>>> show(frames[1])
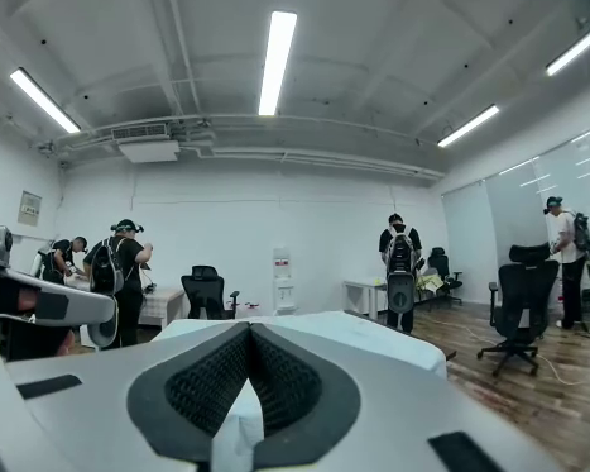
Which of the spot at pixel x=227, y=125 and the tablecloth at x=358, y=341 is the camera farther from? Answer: spot at pixel x=227, y=125
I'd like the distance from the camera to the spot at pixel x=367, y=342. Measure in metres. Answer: 0.78
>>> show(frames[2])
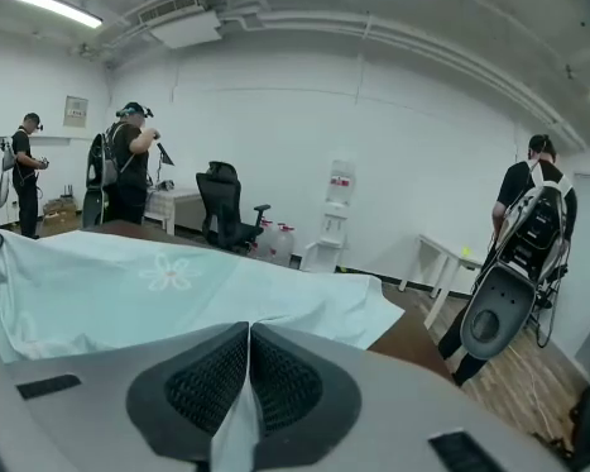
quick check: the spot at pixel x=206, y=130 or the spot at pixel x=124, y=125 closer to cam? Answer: spot at pixel x=124, y=125
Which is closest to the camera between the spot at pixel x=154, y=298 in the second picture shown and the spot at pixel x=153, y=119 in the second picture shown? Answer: spot at pixel x=154, y=298 in the second picture shown
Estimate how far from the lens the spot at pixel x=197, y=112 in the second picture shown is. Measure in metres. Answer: 2.10
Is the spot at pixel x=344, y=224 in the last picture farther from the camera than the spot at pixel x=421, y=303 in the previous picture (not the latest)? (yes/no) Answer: no
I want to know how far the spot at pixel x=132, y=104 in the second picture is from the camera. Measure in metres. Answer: 1.00
